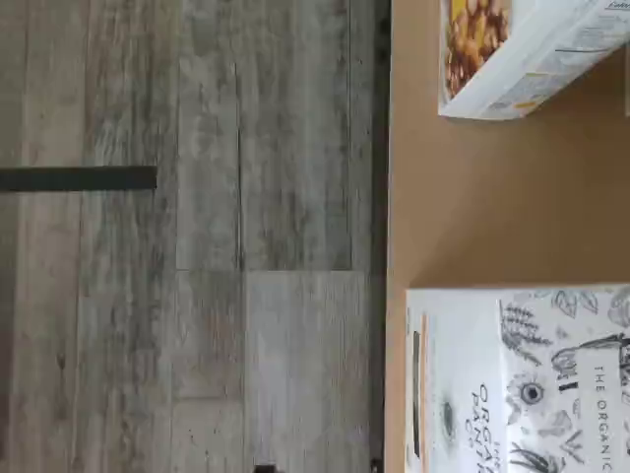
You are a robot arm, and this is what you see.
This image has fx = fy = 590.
What's the depth to pixel (180, 189)? (Unit: inches) Digits only.
18.2
How far off is pixel (305, 17) from pixel (205, 53)? (Unit: inches) Digits only.
3.4
Could you estimate how far pixel (6, 423) is from the camera? (Unit: inches) Digits only.
17.5
